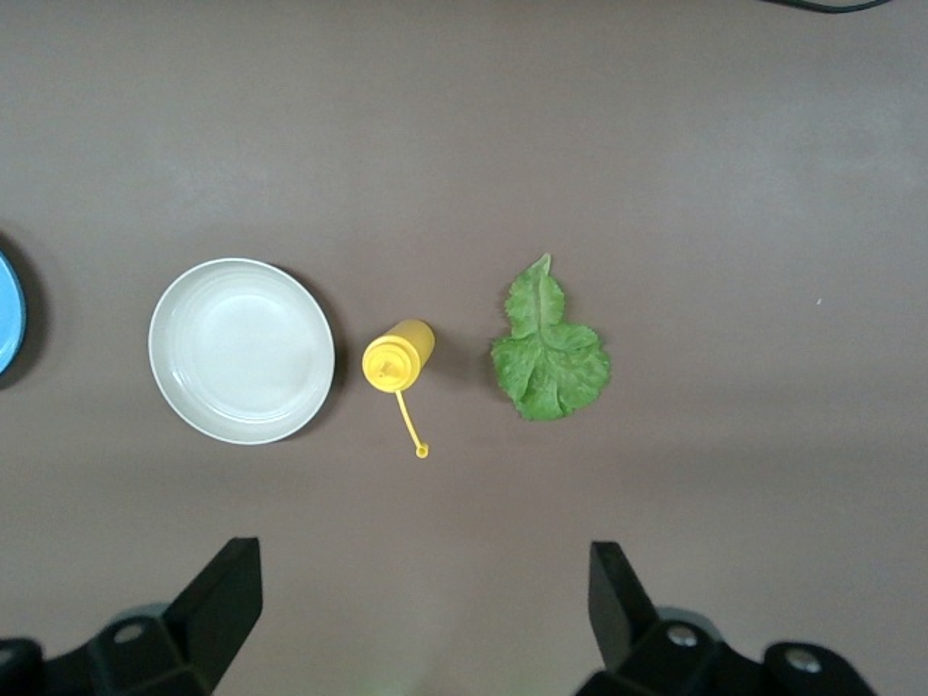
gripper aperture needed for the lettuce leaf? Tell me briefly. Close to 9.6 cm.
